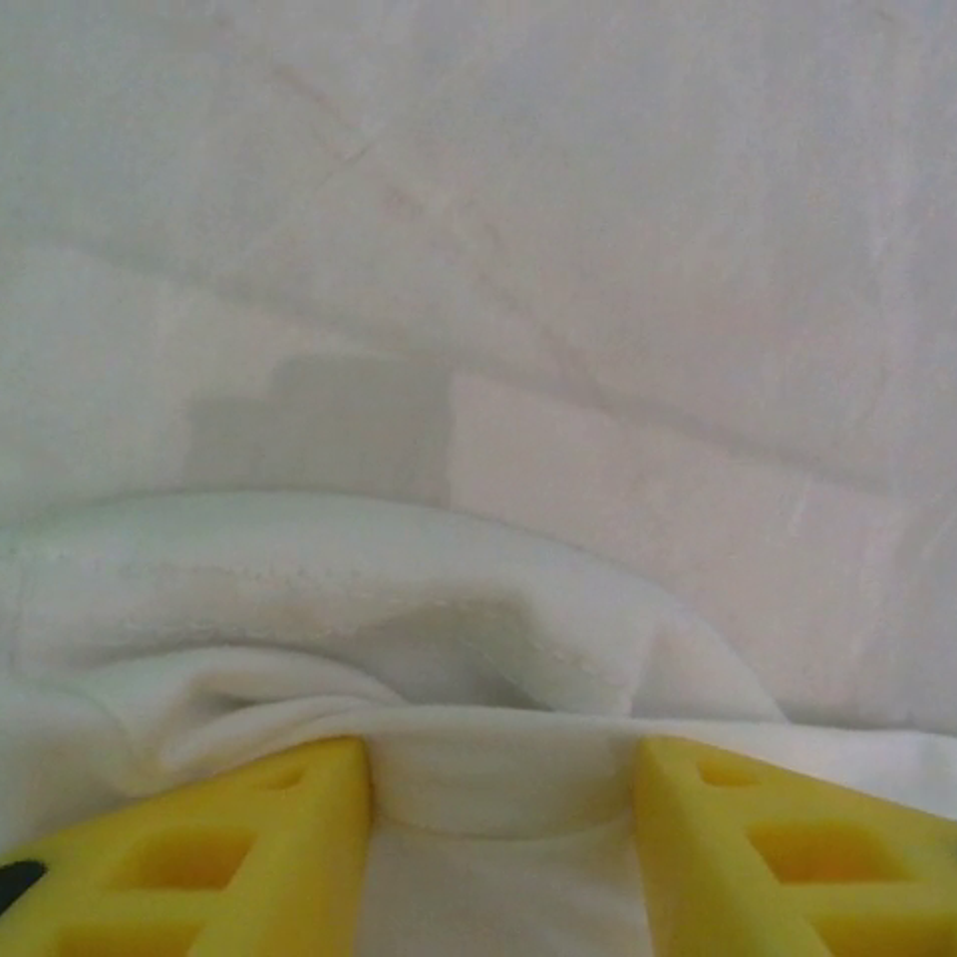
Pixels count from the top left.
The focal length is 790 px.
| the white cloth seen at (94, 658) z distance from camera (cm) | 8 |
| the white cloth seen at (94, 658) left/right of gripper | left |
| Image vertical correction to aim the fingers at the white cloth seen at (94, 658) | up |
